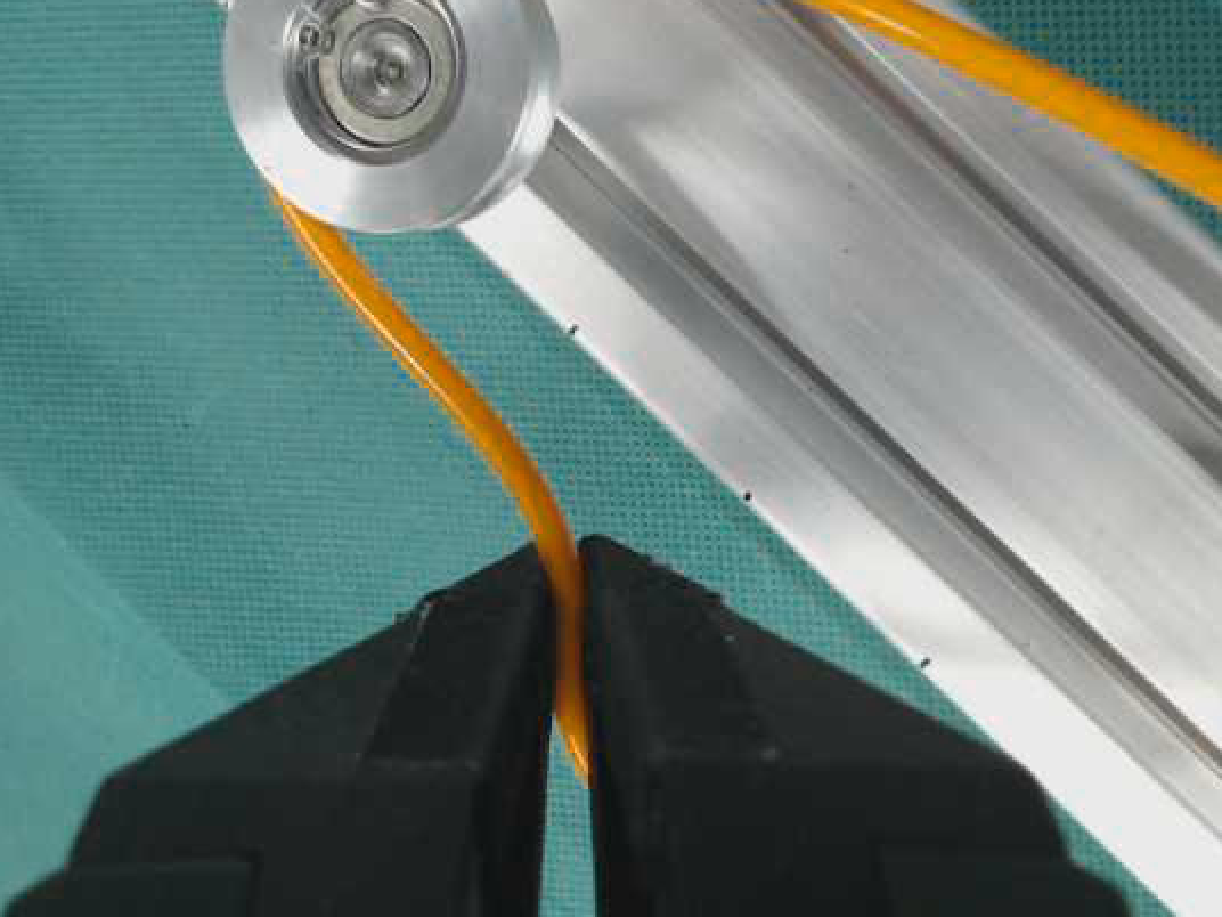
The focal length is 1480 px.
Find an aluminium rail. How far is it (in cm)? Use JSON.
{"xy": [872, 338], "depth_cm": 18.1}
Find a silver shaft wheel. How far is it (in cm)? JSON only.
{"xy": [388, 76], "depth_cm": 14.5}
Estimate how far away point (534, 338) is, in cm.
22.0
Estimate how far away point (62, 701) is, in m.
0.252
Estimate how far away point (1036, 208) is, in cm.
17.6
